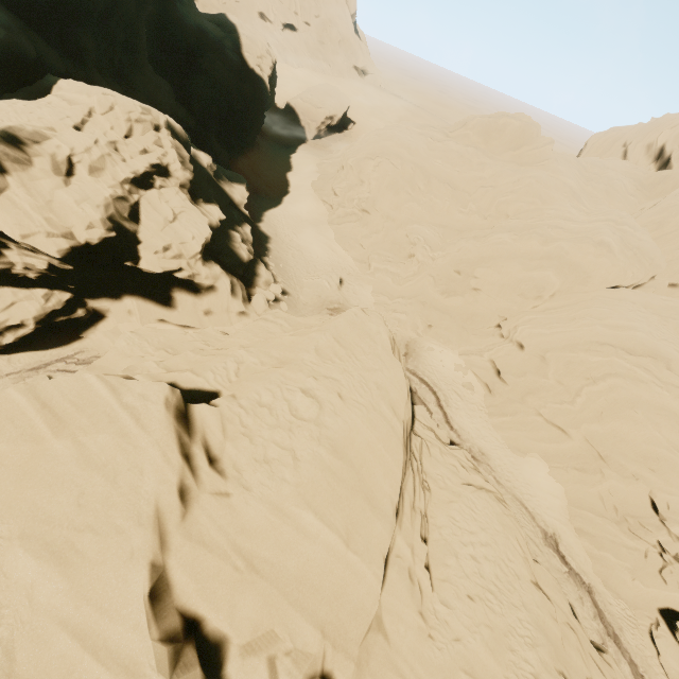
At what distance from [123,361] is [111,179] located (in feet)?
37.0

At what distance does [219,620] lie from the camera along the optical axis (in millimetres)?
6352

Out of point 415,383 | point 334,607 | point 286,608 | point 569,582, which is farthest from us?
point 415,383

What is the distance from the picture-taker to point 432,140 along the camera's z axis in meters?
35.0

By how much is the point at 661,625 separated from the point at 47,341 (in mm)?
37856

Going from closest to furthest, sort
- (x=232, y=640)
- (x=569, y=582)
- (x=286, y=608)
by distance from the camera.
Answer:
(x=232, y=640)
(x=286, y=608)
(x=569, y=582)

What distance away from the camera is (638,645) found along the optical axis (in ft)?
58.4

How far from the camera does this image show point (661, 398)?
19.8 metres

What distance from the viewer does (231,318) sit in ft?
78.6

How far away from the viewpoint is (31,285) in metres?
18.3

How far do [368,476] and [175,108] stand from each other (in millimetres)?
40914

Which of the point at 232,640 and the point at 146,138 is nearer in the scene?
the point at 232,640

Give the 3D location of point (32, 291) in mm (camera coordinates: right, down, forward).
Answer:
(-16539, -2599, 18281)

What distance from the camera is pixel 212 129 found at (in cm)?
3791

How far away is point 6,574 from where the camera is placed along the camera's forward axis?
5.51 m

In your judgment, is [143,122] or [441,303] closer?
[143,122]

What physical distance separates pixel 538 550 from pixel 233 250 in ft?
90.1

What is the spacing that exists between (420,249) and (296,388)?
25159 millimetres

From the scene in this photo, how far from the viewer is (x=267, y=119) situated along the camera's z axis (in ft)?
176

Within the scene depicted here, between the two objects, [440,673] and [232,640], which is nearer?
[232,640]

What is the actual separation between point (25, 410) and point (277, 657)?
7.04m

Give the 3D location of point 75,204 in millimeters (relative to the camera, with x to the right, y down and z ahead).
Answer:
(-12037, -6176, 15500)

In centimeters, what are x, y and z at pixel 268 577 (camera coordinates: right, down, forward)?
(-148, 501, 714)
